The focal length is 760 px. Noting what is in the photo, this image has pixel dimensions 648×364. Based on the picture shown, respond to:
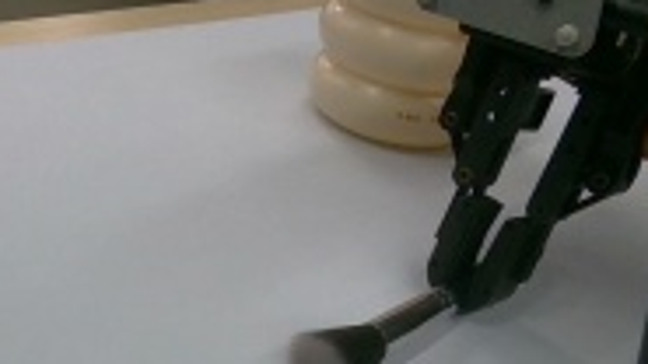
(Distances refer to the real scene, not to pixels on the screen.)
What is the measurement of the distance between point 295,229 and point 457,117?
0.262ft

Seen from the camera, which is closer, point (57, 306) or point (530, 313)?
point (57, 306)

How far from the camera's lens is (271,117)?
42.7cm

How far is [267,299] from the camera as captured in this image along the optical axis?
27.7cm

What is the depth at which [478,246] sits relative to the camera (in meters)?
0.298

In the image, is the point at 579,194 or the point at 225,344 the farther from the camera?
the point at 579,194

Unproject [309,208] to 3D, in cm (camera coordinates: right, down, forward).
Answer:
(-0.7, 1.2, 34.4)

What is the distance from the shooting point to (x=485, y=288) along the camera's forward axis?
29.0 centimetres

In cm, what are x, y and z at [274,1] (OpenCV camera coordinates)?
(-4.6, -16.1, 69.4)

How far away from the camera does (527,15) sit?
230mm

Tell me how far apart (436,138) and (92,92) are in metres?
0.188

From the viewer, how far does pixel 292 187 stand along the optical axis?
0.359m

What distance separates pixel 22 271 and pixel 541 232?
18.6 centimetres

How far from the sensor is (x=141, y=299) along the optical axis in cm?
26.1

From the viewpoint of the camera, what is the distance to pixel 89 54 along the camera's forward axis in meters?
0.462

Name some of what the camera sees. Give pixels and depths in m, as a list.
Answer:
- holder [380, 43]: 0.397 m

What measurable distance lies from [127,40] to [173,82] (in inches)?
2.89

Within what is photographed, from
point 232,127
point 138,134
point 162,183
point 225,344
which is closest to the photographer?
point 225,344
